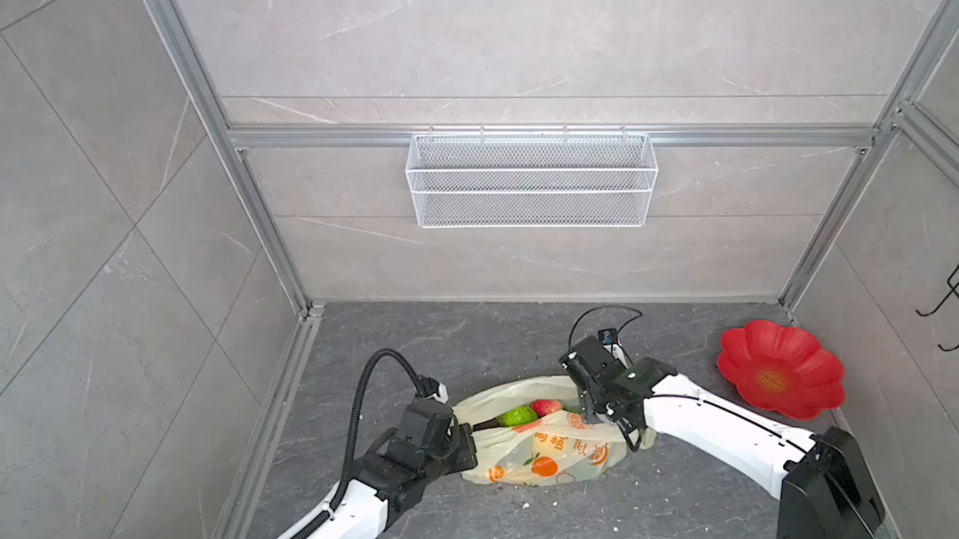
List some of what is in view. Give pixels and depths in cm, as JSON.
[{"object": "white wire mesh basket", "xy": [482, 174], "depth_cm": 98.7}]
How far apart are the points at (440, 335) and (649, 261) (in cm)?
51.1
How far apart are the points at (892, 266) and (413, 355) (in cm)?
96.3
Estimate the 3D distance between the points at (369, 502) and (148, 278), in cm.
52.3
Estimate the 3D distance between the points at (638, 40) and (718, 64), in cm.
14.6
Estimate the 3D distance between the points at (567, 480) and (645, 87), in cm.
70.5
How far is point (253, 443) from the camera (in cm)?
104.9
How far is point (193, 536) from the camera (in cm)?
90.3
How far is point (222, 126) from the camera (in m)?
0.907
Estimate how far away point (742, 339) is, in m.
1.123
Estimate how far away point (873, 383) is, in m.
0.996
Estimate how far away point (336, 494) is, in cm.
54.5
